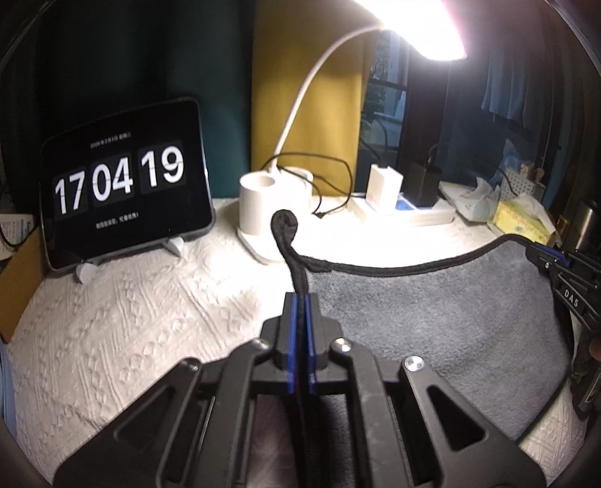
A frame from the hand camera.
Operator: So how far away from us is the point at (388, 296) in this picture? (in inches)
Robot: ~6.3in
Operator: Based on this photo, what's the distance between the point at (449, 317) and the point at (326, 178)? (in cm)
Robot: ~25.0cm
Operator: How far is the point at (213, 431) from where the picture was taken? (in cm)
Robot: ~3.9cm
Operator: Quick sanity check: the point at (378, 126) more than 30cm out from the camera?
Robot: yep
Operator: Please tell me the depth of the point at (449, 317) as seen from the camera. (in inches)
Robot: ~5.7in
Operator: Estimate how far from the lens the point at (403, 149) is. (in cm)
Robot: ~46.3cm
